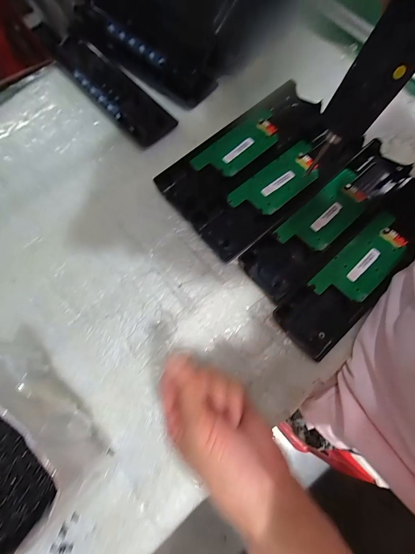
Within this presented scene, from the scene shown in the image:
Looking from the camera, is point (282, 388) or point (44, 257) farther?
point (44, 257)

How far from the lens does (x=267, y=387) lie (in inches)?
10.54

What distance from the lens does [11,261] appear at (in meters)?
0.310

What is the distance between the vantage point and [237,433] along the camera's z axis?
0.602 ft

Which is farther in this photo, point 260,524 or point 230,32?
point 230,32

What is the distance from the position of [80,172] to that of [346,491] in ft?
1.814

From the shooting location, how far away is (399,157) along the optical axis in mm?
343

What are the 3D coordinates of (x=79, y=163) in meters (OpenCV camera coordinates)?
(-0.176, -0.155, 0.352)

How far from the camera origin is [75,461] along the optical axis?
208 millimetres

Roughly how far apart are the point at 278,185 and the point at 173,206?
134mm

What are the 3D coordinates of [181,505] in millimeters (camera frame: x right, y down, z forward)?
(-24, 209, 235)

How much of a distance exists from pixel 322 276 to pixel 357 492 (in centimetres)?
29.2

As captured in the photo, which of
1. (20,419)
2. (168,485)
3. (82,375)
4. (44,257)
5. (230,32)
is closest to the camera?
(20,419)

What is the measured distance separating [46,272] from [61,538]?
260 millimetres

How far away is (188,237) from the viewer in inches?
12.44

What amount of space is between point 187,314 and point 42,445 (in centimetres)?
16.4

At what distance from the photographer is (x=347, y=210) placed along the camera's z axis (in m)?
0.311

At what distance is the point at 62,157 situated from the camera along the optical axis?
352mm

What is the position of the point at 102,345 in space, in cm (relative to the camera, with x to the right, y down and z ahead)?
(-11.4, 7.5, 28.0)

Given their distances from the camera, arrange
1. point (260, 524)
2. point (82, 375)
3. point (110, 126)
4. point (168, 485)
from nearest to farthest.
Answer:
point (260, 524) → point (168, 485) → point (82, 375) → point (110, 126)

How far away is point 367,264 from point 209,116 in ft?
0.970

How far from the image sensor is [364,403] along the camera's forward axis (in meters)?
0.252

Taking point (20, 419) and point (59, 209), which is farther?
point (59, 209)
